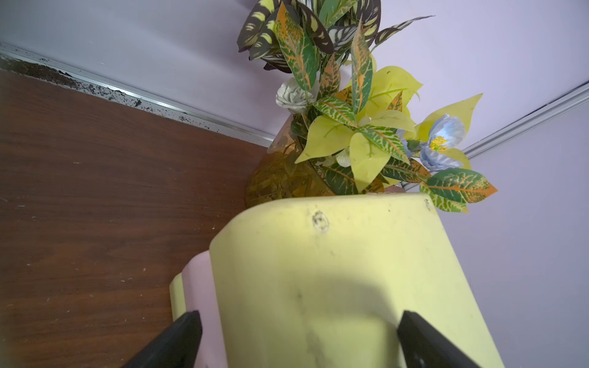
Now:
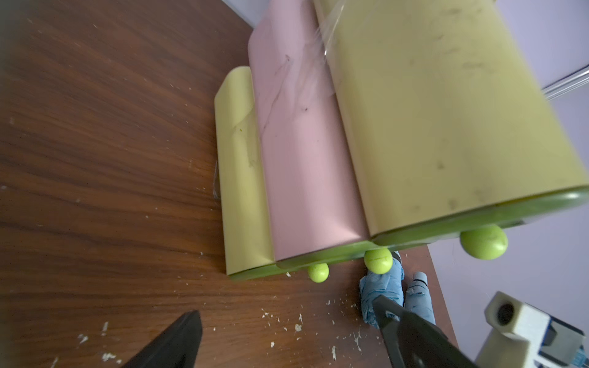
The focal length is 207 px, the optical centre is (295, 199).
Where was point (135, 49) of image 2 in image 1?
[81, 261]
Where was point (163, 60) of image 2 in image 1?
[113, 252]
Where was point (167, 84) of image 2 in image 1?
[121, 282]
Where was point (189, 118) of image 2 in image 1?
[148, 312]
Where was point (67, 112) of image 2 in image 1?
out of view
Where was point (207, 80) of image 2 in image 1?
[166, 243]
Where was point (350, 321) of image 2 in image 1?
out of view
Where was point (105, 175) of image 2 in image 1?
out of view
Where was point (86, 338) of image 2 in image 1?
out of view
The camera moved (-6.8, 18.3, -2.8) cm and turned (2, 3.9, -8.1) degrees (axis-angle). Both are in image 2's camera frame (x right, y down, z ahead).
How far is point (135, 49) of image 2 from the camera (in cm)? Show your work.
Same point in image 1: (81, 261)
Lens distortion: small, but non-square pixels can throw off triangulation
Estimated depth ≈ 22.0 cm
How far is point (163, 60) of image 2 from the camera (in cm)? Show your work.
Same point in image 1: (113, 252)
Lens distortion: small, but non-square pixels can throw off triangulation
Estimated depth ≈ 23.9 cm
